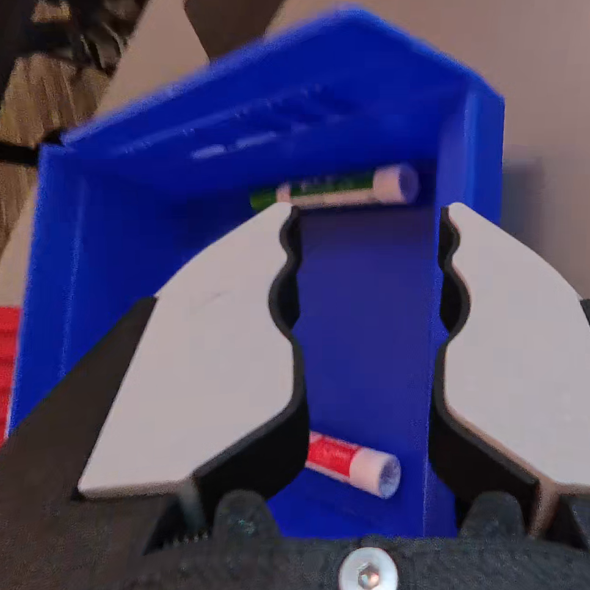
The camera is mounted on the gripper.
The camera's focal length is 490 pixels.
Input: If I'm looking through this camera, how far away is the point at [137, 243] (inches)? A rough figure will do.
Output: That's 15 in.
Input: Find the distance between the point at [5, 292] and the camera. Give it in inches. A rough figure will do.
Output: Around 27 in.
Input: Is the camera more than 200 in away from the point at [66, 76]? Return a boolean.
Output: False
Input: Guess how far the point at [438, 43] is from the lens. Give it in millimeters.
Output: About 232 mm from the camera.
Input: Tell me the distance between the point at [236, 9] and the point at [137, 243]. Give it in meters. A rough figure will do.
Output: Roughly 0.19 m.
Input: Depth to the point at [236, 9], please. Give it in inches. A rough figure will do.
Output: I'd say 15 in.
